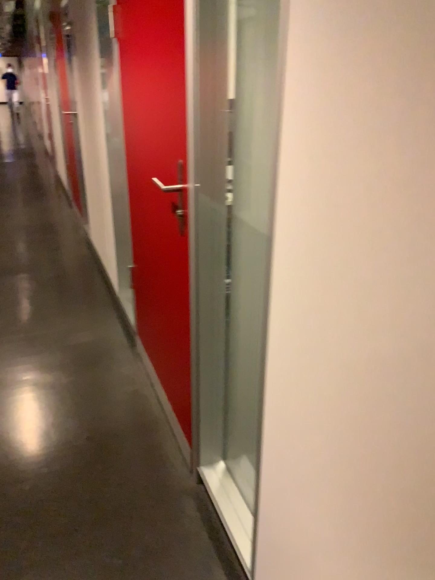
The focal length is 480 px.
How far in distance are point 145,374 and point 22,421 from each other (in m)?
0.60

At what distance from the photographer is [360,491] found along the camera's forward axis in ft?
2.50

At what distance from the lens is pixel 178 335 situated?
1.70m

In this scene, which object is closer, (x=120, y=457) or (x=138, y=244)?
(x=120, y=457)

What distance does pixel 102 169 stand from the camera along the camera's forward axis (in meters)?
3.03

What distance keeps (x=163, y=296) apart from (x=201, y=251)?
0.48 meters

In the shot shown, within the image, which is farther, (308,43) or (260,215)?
(260,215)

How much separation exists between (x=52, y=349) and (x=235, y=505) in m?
1.47

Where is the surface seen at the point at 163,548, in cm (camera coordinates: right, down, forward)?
(-17, 83, 152)

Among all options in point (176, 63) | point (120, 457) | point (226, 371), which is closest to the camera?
point (176, 63)

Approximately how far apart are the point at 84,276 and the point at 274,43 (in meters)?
2.83

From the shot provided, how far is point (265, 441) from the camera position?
1085 mm

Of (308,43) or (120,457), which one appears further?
(120,457)

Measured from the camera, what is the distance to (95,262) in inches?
151

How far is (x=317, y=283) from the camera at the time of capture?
80 centimetres

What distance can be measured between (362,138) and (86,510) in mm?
1529

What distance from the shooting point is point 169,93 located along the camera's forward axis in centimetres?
144

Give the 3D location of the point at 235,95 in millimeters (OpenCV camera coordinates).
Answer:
(48, -475, 1218)

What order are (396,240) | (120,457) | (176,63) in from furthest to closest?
(120,457), (176,63), (396,240)

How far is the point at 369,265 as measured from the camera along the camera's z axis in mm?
665

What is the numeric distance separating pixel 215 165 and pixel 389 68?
76 cm

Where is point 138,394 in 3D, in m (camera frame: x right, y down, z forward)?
(-0.37, 0.51, 2.25)

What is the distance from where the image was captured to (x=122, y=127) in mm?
2389
